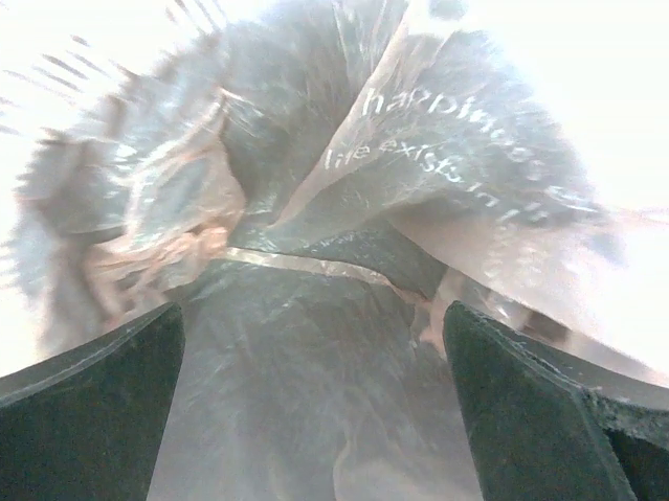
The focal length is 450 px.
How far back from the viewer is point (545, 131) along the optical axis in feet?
0.499

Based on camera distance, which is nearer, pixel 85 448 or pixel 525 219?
pixel 85 448

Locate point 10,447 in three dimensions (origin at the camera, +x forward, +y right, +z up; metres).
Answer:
(0.063, -0.048, -0.029)

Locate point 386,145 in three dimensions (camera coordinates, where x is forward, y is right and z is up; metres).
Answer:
(0.195, 0.022, 0.045)

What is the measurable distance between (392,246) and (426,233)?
5.4cm

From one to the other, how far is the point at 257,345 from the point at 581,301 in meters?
0.185

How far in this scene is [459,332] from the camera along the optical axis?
135mm

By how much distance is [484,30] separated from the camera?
0.133 m

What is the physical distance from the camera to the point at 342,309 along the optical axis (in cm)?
29.2

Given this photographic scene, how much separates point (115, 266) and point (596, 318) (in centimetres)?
20.6

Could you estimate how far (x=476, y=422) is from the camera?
0.121 metres

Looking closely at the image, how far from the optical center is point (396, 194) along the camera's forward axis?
0.230m

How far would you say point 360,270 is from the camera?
0.303 m

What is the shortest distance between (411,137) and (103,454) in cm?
15.4

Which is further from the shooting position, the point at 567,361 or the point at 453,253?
the point at 453,253

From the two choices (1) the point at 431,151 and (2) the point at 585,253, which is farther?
(1) the point at 431,151

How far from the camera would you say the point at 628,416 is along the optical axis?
6.3cm

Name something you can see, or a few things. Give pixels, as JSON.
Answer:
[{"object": "crumpled bag", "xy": [307, 344]}]
